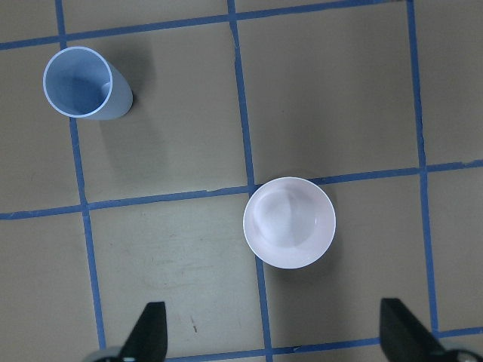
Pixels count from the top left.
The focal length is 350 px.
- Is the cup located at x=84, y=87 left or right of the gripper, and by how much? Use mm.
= 224 to the left
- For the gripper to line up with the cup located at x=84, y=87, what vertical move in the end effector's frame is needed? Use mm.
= 148 up
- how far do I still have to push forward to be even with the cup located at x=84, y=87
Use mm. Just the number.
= 317
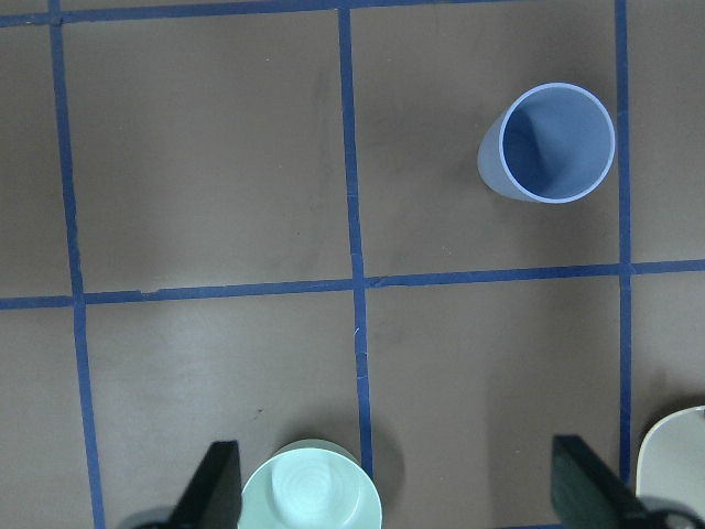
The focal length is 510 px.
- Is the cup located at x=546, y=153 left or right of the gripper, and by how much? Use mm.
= 147 to the right
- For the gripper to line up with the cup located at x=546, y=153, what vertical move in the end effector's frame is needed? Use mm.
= 120 up
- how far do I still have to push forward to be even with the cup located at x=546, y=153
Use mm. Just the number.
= 280
